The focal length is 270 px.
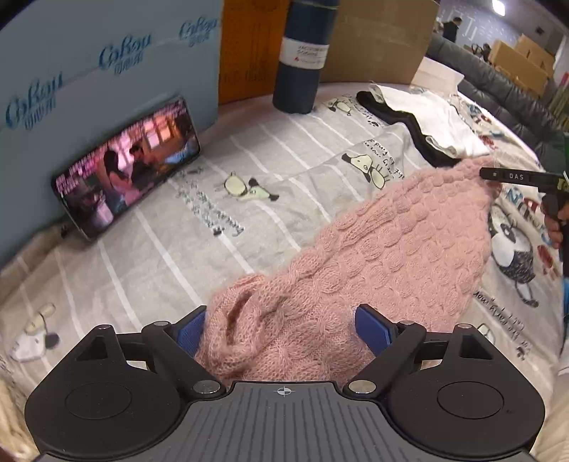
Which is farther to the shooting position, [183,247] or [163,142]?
[163,142]

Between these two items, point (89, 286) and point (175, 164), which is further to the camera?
point (175, 164)

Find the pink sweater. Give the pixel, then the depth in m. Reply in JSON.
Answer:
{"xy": [373, 256], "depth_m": 0.196}

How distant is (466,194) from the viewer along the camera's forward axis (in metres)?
0.280

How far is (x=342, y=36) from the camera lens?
0.378 meters

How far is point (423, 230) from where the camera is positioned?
0.230 meters

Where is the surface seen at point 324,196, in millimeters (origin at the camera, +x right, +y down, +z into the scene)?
(37, -46, 251)

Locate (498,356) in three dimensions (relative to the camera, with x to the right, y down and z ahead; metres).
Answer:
(0.072, 0.038, 0.063)

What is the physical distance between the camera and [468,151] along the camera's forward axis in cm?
35.5

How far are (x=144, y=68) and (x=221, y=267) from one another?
195mm

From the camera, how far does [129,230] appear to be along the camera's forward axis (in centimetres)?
21.0

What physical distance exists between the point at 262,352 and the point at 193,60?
0.280 meters

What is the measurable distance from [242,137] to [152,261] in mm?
193

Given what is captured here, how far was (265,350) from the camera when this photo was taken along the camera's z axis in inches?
5.44

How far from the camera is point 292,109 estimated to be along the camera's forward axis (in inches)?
14.12

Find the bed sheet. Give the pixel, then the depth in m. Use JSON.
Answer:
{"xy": [178, 231], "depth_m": 0.215}

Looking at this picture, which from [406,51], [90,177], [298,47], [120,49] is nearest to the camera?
[120,49]

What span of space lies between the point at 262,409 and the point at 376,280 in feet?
0.477

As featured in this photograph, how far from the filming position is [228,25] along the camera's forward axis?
0.835 feet
